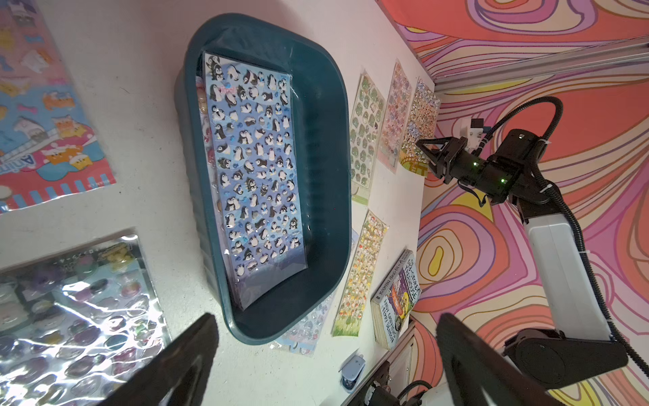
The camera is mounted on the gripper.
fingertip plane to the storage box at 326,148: 21 centimetres.
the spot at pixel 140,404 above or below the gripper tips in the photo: Below.
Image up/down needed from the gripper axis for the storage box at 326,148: Up.
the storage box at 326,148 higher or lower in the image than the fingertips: Higher.
